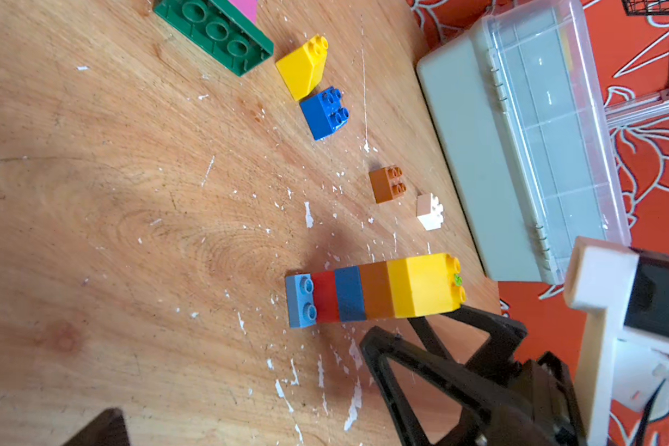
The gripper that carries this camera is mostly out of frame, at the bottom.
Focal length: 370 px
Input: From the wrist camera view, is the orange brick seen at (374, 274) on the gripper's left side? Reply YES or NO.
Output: NO
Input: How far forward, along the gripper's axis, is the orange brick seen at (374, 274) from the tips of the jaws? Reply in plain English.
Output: About 12.2 centimetres.
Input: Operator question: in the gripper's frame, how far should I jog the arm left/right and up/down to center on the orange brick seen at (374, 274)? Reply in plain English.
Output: It's 4.2 centimetres right and 4.1 centimetres down.
